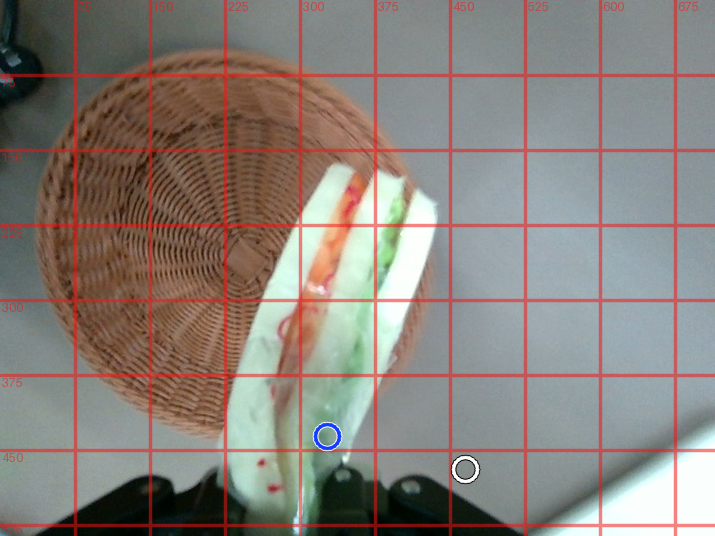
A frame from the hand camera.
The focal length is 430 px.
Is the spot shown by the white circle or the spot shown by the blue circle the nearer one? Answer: The spot shown by the blue circle, it seems.
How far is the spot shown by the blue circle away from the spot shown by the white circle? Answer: Just about 33.8 cm.
